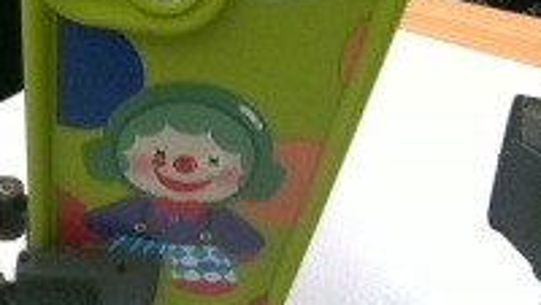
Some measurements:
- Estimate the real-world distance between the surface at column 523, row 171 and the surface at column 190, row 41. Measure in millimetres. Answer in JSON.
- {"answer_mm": 65}
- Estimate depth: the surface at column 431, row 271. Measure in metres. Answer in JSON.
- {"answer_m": 0.322}
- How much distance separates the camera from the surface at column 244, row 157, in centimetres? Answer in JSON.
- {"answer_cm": 14.1}
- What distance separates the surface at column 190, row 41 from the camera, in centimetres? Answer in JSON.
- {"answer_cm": 11.9}
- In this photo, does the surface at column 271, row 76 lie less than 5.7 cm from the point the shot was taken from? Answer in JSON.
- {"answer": false}
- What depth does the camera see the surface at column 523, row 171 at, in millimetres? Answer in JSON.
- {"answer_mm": 89}
